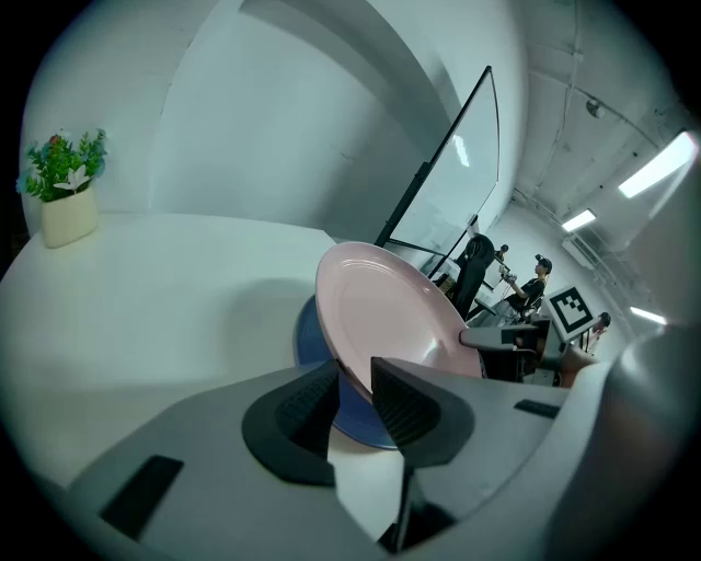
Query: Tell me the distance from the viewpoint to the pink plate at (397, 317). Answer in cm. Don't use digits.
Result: nineteen centimetres
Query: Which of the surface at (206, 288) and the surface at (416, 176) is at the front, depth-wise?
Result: the surface at (206, 288)
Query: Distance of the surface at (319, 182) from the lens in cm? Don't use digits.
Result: sixty-three centimetres
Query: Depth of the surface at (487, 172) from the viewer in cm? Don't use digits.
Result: eighty-seven centimetres
